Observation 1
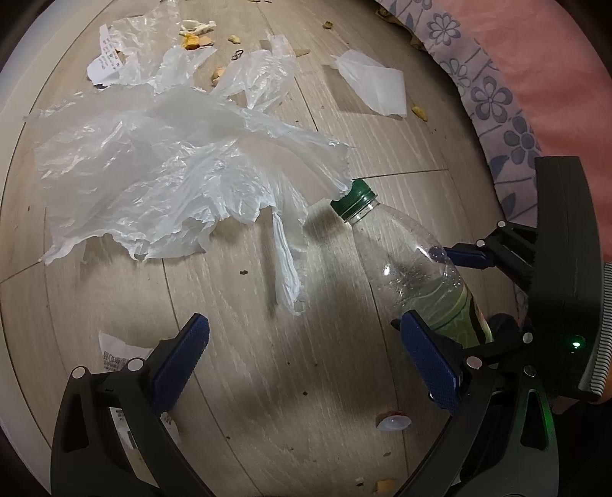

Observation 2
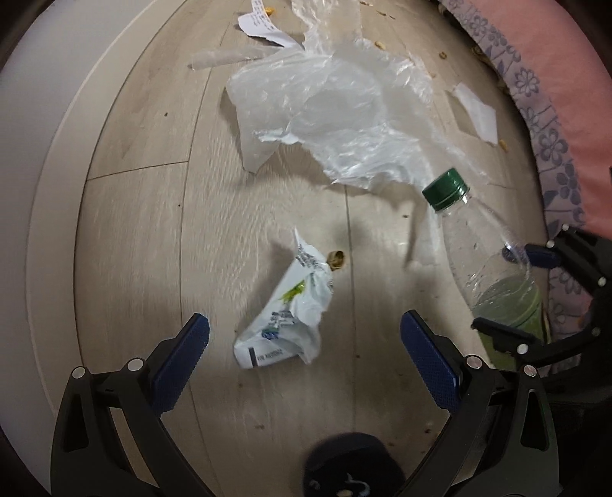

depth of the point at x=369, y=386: 0.205 meters
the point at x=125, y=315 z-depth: 0.185 meters
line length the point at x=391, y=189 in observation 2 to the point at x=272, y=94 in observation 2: 0.161 meters
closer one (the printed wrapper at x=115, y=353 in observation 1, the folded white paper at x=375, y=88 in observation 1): the printed wrapper
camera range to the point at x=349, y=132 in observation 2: 0.207 meters
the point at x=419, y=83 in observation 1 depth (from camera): 0.282 meters
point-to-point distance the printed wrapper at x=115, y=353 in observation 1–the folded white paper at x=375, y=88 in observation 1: 0.404 meters
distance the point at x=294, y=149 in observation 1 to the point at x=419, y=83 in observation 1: 0.312 meters
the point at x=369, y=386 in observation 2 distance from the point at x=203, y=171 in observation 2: 0.277 meters
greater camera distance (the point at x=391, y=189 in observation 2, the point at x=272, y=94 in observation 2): the point at x=391, y=189 in observation 2
